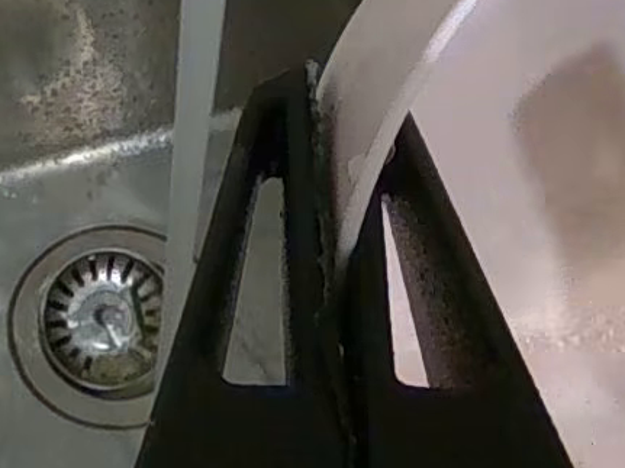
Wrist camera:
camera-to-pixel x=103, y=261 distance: 0.529 m.
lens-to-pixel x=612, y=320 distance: 0.211 m.
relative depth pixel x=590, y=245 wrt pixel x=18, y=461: -0.272 m.
